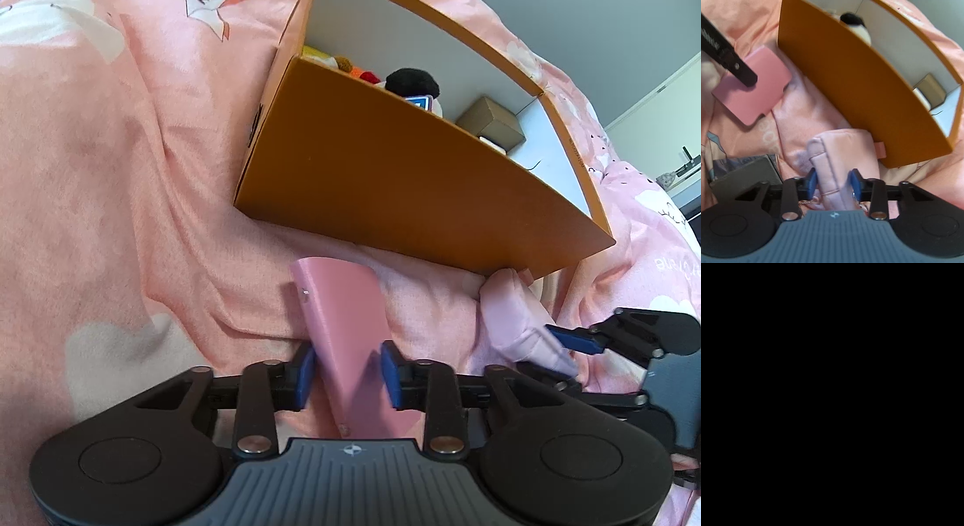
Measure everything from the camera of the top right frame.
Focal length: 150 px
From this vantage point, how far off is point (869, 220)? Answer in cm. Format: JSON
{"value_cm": 5.0}
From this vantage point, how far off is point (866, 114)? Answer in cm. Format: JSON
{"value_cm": 18.1}
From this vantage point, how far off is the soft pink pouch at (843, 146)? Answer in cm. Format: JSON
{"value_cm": 13.3}
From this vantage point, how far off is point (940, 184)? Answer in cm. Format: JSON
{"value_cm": 15.2}
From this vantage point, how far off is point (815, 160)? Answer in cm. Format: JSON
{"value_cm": 12.3}
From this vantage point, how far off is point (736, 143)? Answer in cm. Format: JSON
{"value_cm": 16.3}
